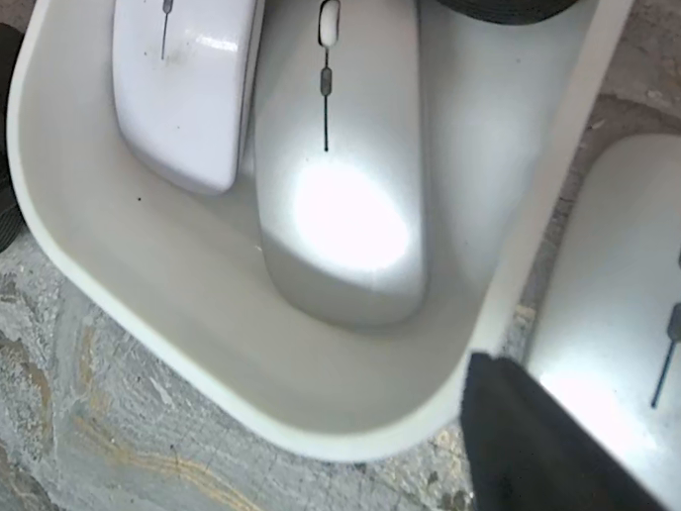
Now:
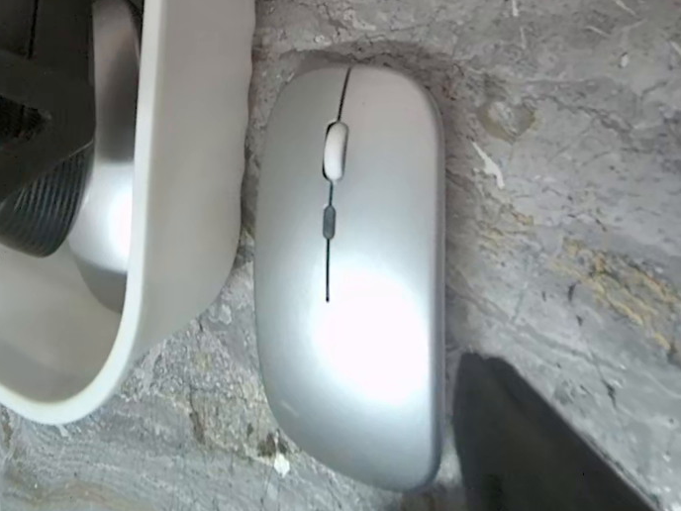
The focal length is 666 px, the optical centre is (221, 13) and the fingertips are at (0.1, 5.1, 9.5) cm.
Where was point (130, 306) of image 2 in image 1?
[434, 377]
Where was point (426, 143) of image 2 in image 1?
out of view
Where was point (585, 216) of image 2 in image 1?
out of view
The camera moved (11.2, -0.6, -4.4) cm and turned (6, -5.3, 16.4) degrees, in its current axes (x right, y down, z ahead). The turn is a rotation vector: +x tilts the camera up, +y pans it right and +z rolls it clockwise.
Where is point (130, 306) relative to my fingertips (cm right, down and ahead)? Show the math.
In image 1: (434, 377)
Lens distortion: small
With the camera's turn undone = (434, 377) rotated by (-6, 5.3, -16.4) degrees = (636, 396)
Disparity in x = 636 - 130 = 506 px
Pixels from centre = 636 - 221 = 415 px
Depth = (focal length * move right - pixels from centre * move ahead) / disparity = (666 * 11.2 - 415 * (-4.4)) / 506 = (7459.2 - (-1826)) / 506 = 9285.2 / 506 = 18.4 cm
Right of the camera: about -2.5 cm
Down from the camera: about 7.6 cm
Offset = (right, down, depth) - fingertips = (-2.5, 7.6, 18.4) - (0.1, 5.1, 9.5) = (-2.6, 2.5, 8.9) cm
Would closing now pinch that exact spot? no
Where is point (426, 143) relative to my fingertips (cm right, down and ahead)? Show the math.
In image 1: out of view, so can't triangulate
Depth by eye: about 18.1 cm
Right of the camera: about 5.6 cm
Down from the camera: about 3.3 cm
Offset = (right, down, depth) - fingertips = (5.6, 3.3, 18.1) - (0.1, 5.1, 9.5) = (5.5, -1.8, 8.6) cm
Would closing now pinch that exact spot? no
